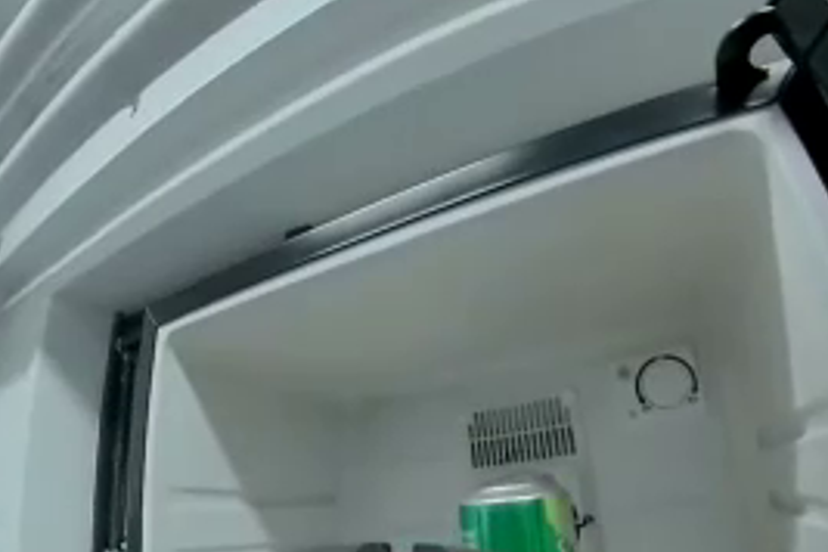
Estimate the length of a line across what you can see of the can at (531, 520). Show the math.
Actual span ≈ 6.3 cm
Edges: (460, 520), (575, 520)
Apparent span = 575 − 460 = 115 px
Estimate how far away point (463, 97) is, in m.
0.859
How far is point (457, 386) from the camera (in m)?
0.414
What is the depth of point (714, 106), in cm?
16.7
